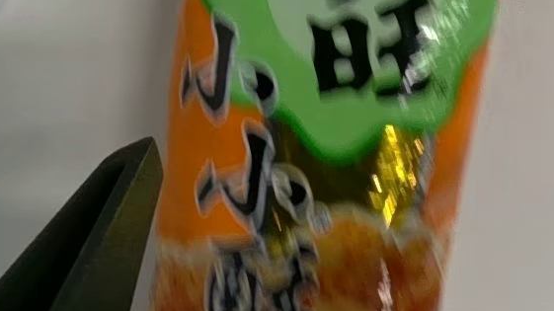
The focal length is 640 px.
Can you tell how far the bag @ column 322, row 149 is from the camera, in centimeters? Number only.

15.1

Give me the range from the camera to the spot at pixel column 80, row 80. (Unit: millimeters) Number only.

211

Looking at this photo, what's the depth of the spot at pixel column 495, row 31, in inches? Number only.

7.2

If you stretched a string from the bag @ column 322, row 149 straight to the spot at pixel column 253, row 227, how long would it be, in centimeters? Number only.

2.6

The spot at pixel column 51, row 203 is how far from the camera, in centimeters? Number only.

22.0

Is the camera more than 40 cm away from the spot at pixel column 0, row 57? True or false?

False

